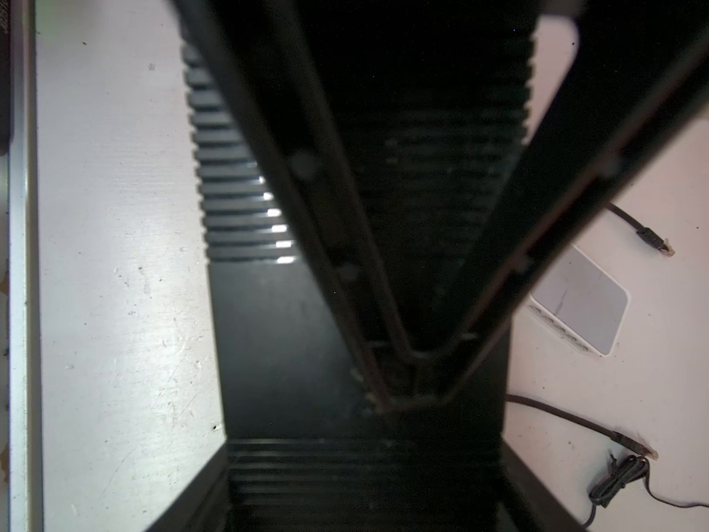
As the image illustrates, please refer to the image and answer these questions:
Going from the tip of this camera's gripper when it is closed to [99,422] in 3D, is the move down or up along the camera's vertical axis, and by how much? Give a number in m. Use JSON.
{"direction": "down", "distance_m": 0.048}

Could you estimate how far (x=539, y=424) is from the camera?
270 mm

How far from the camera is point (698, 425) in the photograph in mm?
312

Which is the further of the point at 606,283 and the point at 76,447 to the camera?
the point at 606,283

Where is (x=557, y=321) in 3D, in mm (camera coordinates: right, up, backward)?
(181, -46, -263)

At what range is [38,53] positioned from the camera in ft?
0.722

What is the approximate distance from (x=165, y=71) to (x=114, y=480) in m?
0.279

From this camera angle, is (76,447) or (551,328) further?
(551,328)

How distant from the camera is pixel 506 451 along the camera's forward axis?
0.228ft

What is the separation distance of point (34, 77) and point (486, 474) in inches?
13.60

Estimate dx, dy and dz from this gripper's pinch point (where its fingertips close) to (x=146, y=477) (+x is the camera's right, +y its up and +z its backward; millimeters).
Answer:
(-141, -83, -109)

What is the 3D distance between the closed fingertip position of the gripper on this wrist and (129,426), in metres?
0.196

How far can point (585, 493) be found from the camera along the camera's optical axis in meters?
0.272

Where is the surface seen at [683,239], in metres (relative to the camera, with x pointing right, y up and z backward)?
(0.384, 0.029, -0.340)

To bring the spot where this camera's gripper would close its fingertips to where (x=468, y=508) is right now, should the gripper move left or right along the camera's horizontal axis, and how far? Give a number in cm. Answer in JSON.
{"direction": "right", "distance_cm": 2.6}

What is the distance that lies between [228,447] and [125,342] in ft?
0.636

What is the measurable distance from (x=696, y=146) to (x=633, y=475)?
1.229 ft

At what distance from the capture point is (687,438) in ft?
1.004

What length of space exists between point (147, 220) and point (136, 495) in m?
0.176

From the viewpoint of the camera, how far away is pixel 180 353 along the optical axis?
0.217 meters

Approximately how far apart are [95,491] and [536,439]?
34.1 cm

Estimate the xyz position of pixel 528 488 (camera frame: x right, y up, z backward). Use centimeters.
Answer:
(3.6, -4.2, -6.0)

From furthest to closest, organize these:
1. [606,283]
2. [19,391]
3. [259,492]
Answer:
[606,283]
[19,391]
[259,492]

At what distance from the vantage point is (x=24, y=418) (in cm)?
19.4

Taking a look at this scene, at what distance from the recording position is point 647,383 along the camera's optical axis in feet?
0.995

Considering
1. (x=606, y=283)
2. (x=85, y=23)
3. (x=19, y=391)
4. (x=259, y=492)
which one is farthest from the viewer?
(x=606, y=283)
